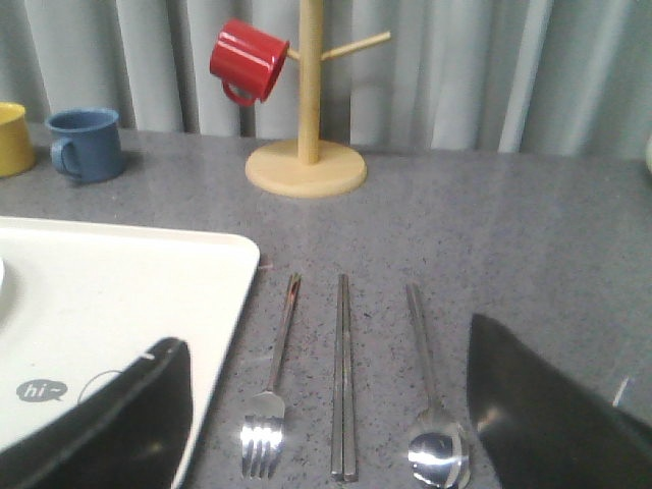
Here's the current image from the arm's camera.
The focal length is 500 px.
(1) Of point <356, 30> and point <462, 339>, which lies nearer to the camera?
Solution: point <462, 339>
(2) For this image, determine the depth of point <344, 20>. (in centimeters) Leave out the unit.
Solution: 63.0
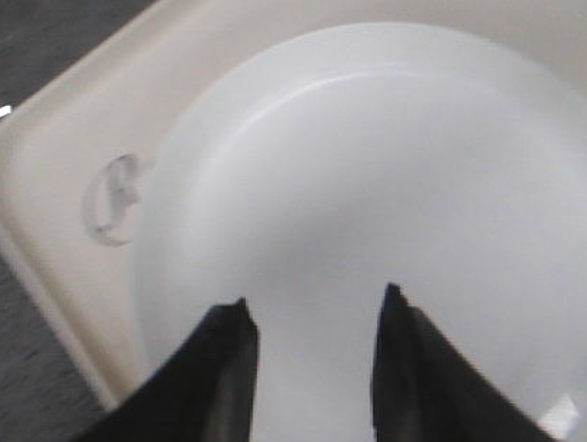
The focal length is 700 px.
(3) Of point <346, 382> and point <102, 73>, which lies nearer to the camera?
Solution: point <346, 382>
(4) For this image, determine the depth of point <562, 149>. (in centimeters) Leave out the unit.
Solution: 25.1
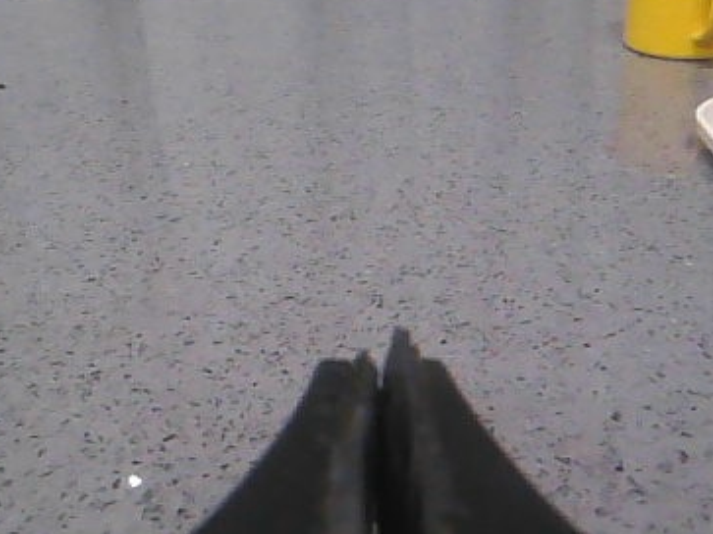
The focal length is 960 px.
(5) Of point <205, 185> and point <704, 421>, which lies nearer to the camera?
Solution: point <704, 421>
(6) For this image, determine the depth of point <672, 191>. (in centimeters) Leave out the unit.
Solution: 37.8
